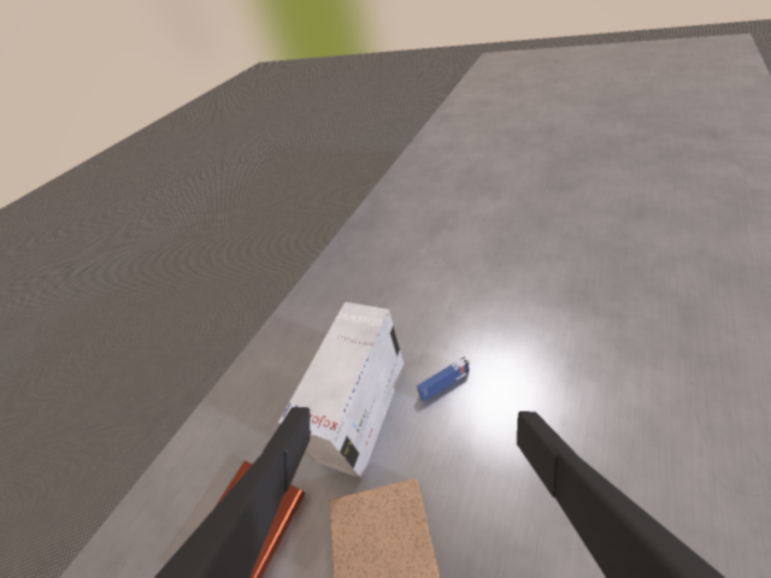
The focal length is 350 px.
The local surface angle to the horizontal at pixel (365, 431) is 90°.
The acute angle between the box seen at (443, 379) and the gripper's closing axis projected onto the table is 30°.
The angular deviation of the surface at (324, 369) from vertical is 90°.
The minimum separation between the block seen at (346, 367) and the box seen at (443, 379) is 2.6 centimeters.
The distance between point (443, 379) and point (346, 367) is 10.8 centimeters.
